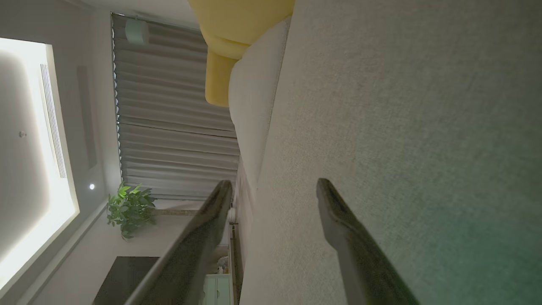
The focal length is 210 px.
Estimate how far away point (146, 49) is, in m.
3.06
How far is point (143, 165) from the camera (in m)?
3.73
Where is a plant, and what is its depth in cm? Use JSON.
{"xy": [130, 206], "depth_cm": 305.8}
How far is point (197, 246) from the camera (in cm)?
7.1
